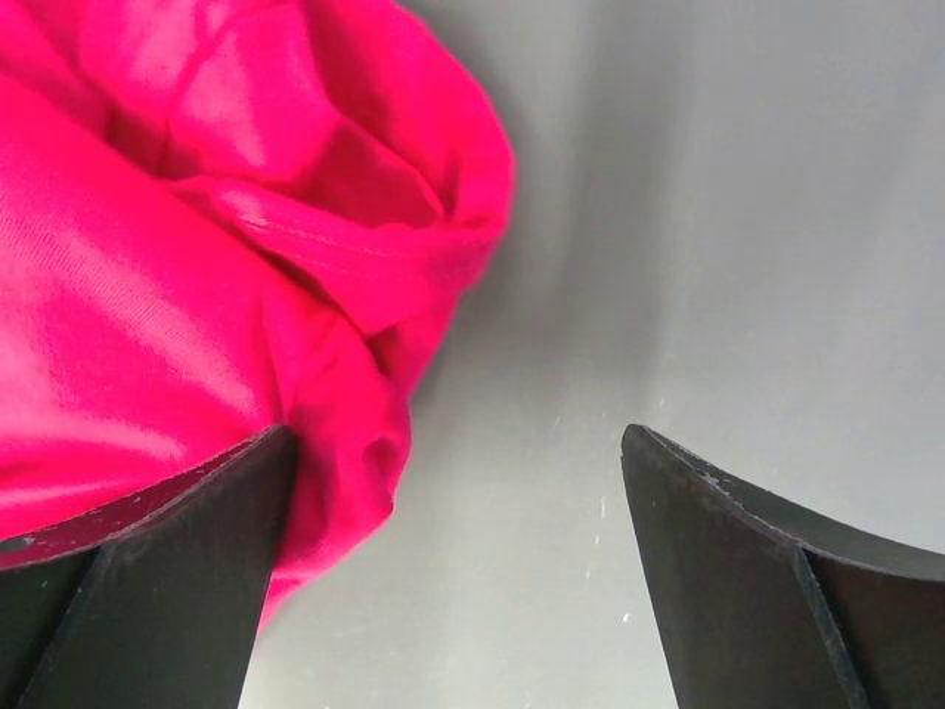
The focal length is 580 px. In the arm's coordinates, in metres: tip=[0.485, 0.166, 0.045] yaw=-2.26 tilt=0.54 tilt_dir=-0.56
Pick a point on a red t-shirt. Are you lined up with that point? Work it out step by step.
Red t-shirt: pixel (205, 268)
Where the gripper would land: (465, 401)
Error right in the image ≈ -0.056 m
Error up in the image ≈ 0.044 m
Image right, in the arm's axes = (cos(yaw), sin(yaw)) = (cos(-2.26), sin(-2.26)) = (-0.636, -0.772)
Image up, in the arm's axes = (-sin(yaw), cos(yaw)) = (0.772, -0.636)
Move = error right × image right + error up × image up = -0.056 × (-0.636, -0.772) + 0.044 × (0.772, -0.636) = (0.070, 0.015) m
Goal = tip + move = (0.485, 0.166) + (0.070, 0.015) = (0.555, 0.181) m
Length of the move = √(0.070² + 0.015²) = 0.072 m
Lined up (within 0.02 m)? 0.072 ≥ 0.02, so no
